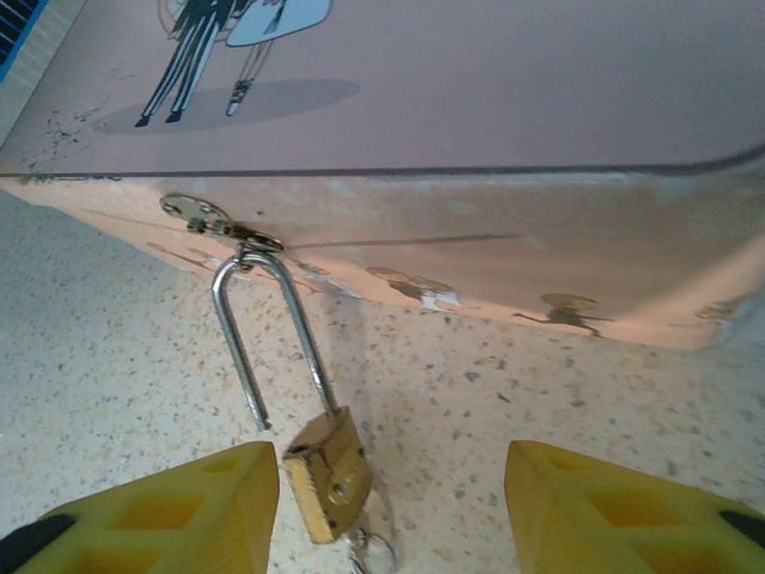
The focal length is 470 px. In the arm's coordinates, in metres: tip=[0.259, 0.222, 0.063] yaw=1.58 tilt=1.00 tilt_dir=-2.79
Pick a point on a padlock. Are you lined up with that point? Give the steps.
Padlock: at (328, 466)
Where the gripper would land if lowered straight down: (475, 482)
Gap right in the image ≈ -0.032 m
Gap up in the image ≈ 0.003 m
Image right, in the arm's axes = (cos(yaw), sin(yaw)) = (cos(1.58), sin(1.58)) = (-0.009, 1.000)
Image up, in the arm's axes = (-sin(yaw), cos(yaw)) = (-1.000, -0.009)
Move = gap right * image right + gap up * image up = -0.032 * (-0.009, 1.000) + 0.003 * (-1.000, -0.009) = (-0.003, -0.032) m
Goal = tip + move = (0.259, 0.222) + (-0.003, -0.032) = (0.256, 0.190) m
Length of the move = sqrt((-0.003)^2 + (-0.032)^2) = 0.032 m
Lined up (within 0.02 m)? 0.032 >= 0.02, so no
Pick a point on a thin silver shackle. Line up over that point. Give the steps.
Thin silver shackle: at (248, 257)
Where the gripper would land if lowered straight down: (475, 482)
Gap right in the image ≈ -0.041 m
Gap up in the image ≈ 0.056 m
Image right, in the arm's axes = (cos(yaw), sin(yaw)) = (cos(1.58), sin(1.58)) = (-0.009, 1.000)
Image up, in the arm's axes = (-sin(yaw), cos(yaw)) = (-1.000, -0.009)
Move = gap right * image right + gap up * image up = -0.041 * (-0.009, 1.000) + 0.056 * (-1.000, -0.009) = (-0.056, -0.042) m
Goal = tip + move = (0.259, 0.222) + (-0.056, -0.042) = (0.203, 0.180) m
Length of the move = sqrt((-0.056)^2 + (-0.042)^2) = 0.070 m
Lined up before moving (within 0.02 m)? 0.070 >= 0.02, so no
